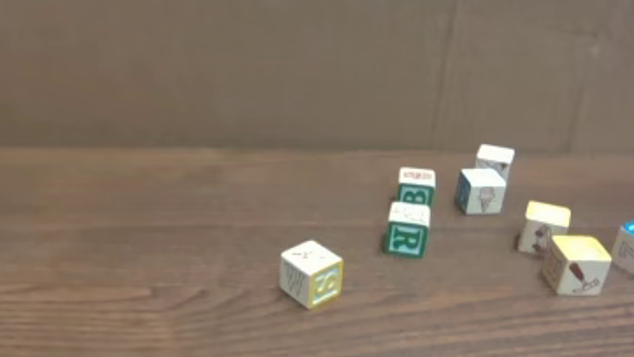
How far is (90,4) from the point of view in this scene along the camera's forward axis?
1.860 feet

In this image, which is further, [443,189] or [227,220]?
[443,189]

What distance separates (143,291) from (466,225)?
0.268 m

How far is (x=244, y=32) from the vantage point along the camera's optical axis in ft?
1.906

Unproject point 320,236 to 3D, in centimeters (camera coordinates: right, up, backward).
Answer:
(0.2, -4.7, -46.3)

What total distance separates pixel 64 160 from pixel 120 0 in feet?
0.566

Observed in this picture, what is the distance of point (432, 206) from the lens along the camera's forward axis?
0.515 metres

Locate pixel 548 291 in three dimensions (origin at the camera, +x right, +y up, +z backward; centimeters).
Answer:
(16.1, -8.0, -41.1)

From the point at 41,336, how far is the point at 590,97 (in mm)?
563

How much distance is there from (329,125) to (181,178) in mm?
172

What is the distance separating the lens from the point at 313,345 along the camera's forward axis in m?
0.346

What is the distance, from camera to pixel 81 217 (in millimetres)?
475

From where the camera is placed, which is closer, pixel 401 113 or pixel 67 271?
pixel 67 271

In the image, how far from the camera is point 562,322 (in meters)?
0.380

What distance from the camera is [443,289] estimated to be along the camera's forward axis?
407mm

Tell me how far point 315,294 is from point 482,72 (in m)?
0.336

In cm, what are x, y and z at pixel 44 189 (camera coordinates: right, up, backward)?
(-25.9, -1.0, -52.0)

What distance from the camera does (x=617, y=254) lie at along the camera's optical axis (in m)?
0.440

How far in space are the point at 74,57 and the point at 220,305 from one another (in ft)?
1.168

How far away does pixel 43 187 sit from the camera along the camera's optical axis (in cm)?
52.3

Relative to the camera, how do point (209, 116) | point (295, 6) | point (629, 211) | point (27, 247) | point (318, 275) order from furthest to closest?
point (209, 116) → point (295, 6) → point (629, 211) → point (27, 247) → point (318, 275)

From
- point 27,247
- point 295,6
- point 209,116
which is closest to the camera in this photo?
point 27,247

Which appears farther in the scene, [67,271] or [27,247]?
[27,247]
